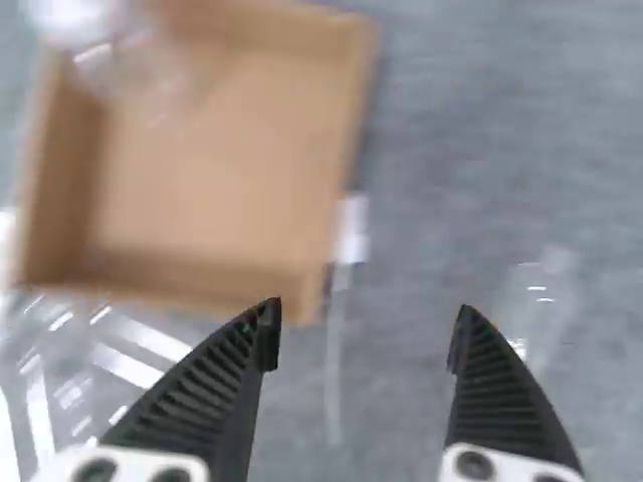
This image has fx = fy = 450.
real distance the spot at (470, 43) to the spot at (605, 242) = 6.0 inches
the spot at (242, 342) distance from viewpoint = 4.3 inches
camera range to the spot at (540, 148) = 11.2 inches
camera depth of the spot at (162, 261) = 10.8 inches
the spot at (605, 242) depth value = 11.2 inches
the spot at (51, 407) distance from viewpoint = 10.5 inches
